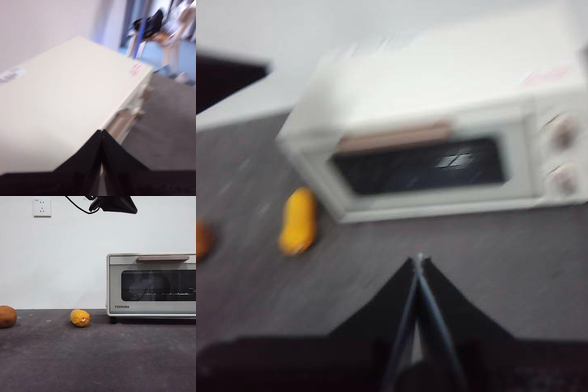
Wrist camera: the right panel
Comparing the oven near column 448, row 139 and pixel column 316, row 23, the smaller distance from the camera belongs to the oven near column 448, row 139.
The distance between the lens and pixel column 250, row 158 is 83.5 cm.
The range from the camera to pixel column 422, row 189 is 50.3 cm.
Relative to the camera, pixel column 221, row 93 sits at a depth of 28.8 cm.
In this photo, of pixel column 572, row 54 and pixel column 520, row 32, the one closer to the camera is pixel column 572, row 54.
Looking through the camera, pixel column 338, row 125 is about 42.7 cm away.
